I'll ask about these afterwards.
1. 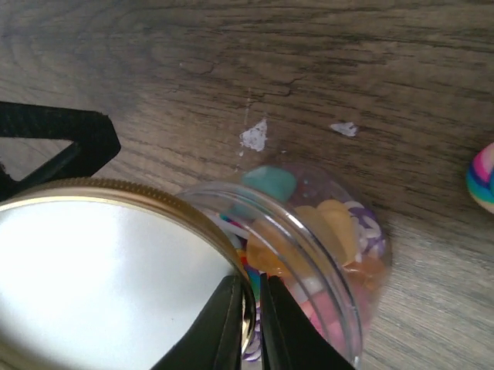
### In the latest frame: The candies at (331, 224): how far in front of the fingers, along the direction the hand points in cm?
approximately 2.1cm

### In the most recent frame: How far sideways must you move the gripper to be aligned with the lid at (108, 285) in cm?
left 4.5cm

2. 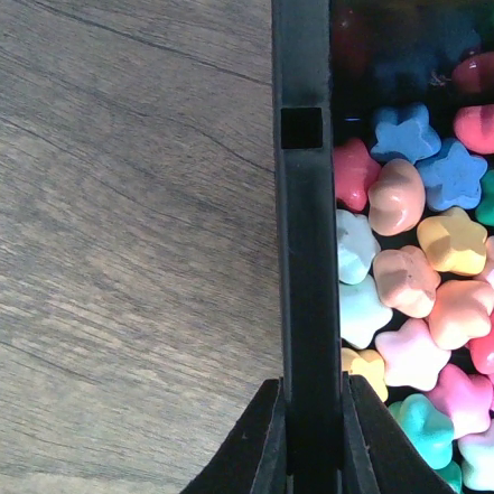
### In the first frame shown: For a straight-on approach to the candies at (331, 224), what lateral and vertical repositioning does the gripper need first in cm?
right 2.9cm, up 1.3cm

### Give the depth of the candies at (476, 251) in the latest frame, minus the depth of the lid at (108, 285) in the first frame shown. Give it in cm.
3.8cm

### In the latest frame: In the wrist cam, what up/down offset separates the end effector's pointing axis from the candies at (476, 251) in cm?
up 1.3cm

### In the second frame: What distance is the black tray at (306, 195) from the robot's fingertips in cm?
approximately 4.8cm

